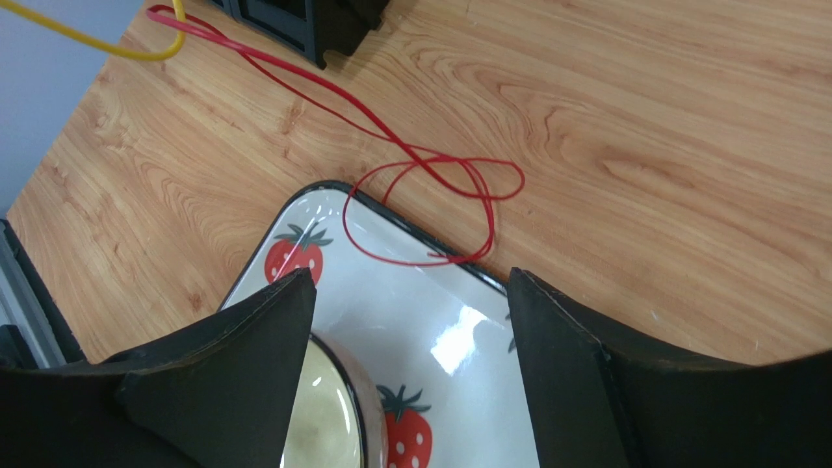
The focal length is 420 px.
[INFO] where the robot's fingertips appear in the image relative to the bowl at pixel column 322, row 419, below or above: above
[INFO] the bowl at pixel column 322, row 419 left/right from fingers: 5.0 centimeters to the left
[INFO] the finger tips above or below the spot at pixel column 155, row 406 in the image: above
